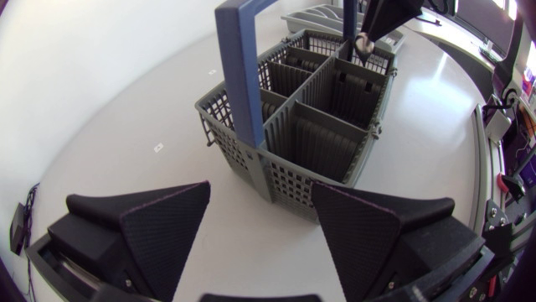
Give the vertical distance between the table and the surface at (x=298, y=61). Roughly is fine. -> 95 millimeters.
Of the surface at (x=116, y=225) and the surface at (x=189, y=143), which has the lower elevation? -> The surface at (x=189, y=143).
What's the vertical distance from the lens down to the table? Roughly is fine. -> 221 millimeters.
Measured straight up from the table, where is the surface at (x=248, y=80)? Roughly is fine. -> 168 millimeters.
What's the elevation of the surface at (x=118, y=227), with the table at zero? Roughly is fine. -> 181 millimeters.
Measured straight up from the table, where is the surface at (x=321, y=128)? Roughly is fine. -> 101 millimeters.
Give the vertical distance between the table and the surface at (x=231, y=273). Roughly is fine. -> 0 millimeters.
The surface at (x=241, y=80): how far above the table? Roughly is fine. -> 168 millimeters.
